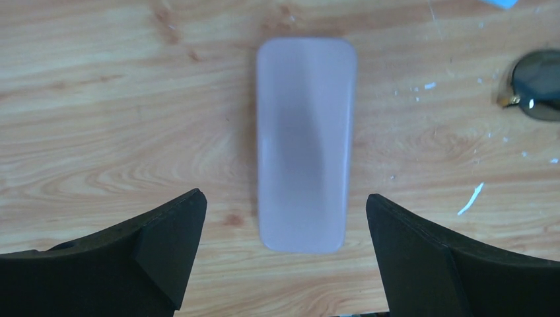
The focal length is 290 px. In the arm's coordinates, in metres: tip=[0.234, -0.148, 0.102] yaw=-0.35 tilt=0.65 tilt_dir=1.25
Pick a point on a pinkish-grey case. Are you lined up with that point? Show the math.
Pinkish-grey case: at (306, 65)
Going straight down, the gripper lands at: (286, 168)
Gap right in the image ≈ 0.012 m
Gap up in the image ≈ 0.072 m
Image right, in the arm's axes = (cos(yaw), sin(yaw)) = (cos(-0.35), sin(-0.35)) = (0.939, -0.343)
Image up, in the arm's axes = (-sin(yaw), cos(yaw)) = (0.343, 0.939)
Move = gap right · image right + gap up · image up = 0.012 · (0.939, -0.343) + 0.072 · (0.343, 0.939) = (0.036, 0.063) m
Goal = tip + move = (0.234, -0.148) + (0.036, 0.063) = (0.270, -0.085) m
Length of the move = √(0.036² + 0.063²) = 0.073 m
Lined up (within 0.02 m)? 0.073 ≥ 0.02, so no
